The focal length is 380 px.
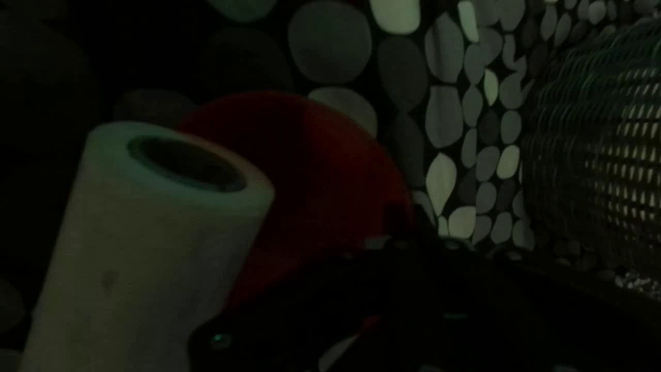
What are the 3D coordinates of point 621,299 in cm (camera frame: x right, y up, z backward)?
(7.6, -3.0, -10.0)

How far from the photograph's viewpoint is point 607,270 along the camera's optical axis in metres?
0.448

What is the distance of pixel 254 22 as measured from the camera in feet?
0.596

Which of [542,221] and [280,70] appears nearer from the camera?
[280,70]

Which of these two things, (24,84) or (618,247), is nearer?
(24,84)

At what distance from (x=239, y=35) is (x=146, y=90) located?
4.9 centimetres

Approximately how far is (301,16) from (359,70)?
43 mm

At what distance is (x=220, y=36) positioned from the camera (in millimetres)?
175

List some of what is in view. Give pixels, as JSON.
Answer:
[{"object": "orange bowl", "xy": [331, 175]}, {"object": "white cylinder", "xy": [138, 259]}]

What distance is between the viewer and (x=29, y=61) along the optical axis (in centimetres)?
14.0

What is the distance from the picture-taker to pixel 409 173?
0.802 ft

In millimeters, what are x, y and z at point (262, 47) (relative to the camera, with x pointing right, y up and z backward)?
(-35, 69, -186)

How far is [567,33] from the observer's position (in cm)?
32.5

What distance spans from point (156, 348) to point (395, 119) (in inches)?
6.75

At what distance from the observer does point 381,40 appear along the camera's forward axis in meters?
0.215

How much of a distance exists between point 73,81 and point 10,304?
9.3 cm

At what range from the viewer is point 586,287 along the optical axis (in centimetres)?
10.5

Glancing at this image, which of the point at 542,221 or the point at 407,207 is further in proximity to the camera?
the point at 542,221
